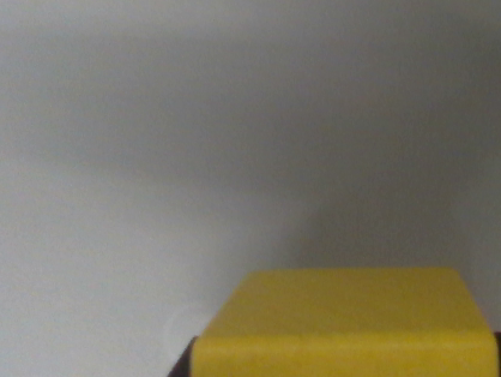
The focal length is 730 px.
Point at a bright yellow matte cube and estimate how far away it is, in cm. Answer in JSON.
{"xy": [301, 328], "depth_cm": 11.2}
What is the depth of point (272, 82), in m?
0.165
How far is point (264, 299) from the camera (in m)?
0.130
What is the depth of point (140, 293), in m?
0.166
